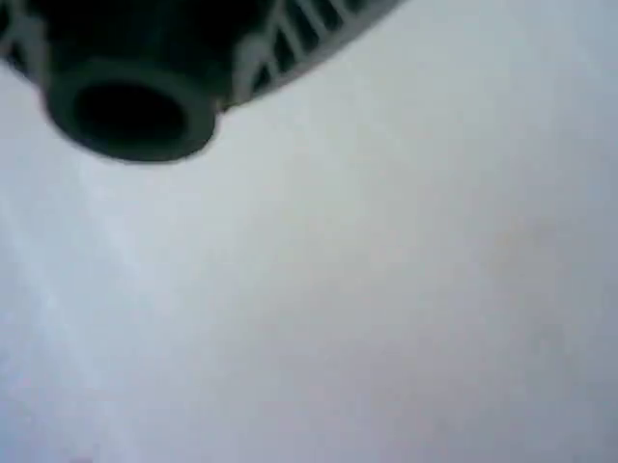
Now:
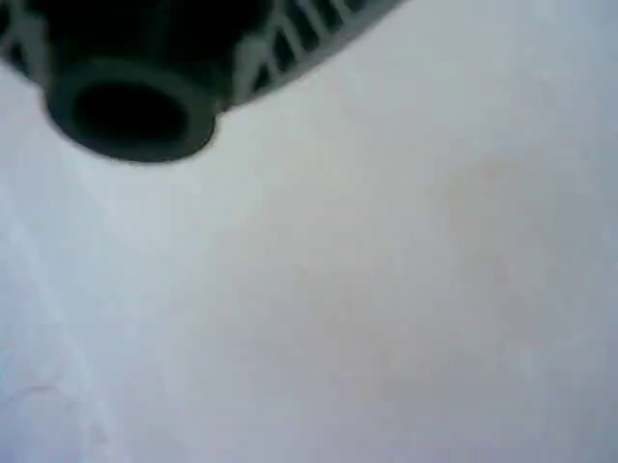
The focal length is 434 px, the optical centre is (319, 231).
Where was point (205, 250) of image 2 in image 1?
[222, 276]
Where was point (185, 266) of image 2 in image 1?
[203, 292]
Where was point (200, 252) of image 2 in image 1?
[217, 278]
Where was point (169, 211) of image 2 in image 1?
[187, 238]
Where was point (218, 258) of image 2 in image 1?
[236, 283]
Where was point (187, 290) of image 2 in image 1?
[205, 317]
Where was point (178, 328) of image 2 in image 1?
[196, 355]
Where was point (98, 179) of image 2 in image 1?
[119, 208]
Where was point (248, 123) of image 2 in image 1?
[264, 151]
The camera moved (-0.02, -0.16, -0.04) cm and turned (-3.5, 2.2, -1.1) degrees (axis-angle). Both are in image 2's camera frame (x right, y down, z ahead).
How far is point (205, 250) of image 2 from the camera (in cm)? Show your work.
In image 1: (222, 276)
Lens distortion: small
With the camera's turn undone = (222, 276) rotated by (3.5, -2.2, 1.1) degrees = (204, 248)
Disparity in y = 248 − 250 = -2 px, too small to triangulate
Depth ≈ 25.0 cm
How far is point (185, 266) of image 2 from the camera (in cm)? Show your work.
In image 1: (203, 292)
Lens distortion: small
With the camera's turn undone = (203, 292) rotated by (3.5, -2.2, 1.1) degrees = (185, 263)
Disparity in y = 263 − 266 = -3 px, too small to triangulate
Depth ≈ 24.7 cm
